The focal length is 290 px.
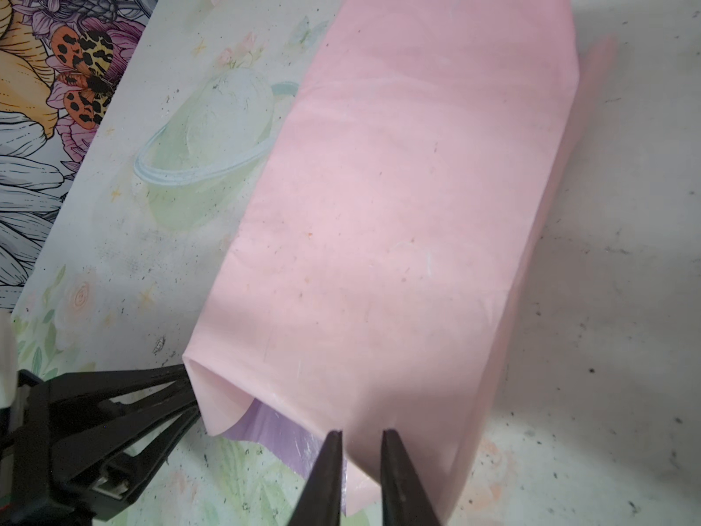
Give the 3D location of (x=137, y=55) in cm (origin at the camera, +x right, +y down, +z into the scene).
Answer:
(-35.3, -32.2, 52.1)

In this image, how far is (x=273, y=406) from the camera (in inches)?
4.73

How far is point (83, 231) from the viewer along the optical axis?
0.431 metres

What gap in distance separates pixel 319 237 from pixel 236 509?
0.199 metres

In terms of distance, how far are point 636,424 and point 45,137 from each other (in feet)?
2.561

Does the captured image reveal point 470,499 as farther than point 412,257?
Yes

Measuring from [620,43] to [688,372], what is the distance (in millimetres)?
177

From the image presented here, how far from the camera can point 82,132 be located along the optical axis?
0.546 metres

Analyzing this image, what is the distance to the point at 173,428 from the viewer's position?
196mm

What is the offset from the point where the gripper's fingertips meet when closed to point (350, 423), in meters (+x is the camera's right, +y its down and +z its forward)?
(-0.002, -0.002, 0.011)

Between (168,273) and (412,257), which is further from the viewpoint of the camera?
(168,273)

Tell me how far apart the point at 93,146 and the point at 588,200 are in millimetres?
651

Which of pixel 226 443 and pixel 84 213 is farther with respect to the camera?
pixel 84 213

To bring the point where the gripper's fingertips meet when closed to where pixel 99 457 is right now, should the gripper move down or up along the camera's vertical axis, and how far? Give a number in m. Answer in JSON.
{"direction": "down", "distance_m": 0.040}

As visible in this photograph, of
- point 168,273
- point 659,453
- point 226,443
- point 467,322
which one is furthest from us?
point 168,273

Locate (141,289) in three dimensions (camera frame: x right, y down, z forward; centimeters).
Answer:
(-22.7, 2.8, 32.8)

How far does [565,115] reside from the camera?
0.107 metres

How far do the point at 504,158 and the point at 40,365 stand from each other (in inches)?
21.74

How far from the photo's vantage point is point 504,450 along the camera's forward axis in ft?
0.474

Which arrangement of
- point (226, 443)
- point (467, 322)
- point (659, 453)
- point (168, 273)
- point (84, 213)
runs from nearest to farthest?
point (467, 322) < point (659, 453) < point (226, 443) < point (168, 273) < point (84, 213)

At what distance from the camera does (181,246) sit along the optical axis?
319mm

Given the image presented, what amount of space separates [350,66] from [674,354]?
19.9 centimetres

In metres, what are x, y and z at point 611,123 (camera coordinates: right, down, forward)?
(0.149, -0.074, 0.167)

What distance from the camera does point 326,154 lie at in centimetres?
14.5

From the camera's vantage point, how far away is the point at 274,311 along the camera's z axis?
0.437 ft

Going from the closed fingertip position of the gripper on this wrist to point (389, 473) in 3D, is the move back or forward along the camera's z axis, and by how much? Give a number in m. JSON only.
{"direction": "back", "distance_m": 0.020}

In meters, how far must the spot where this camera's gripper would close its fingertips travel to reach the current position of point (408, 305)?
0.047
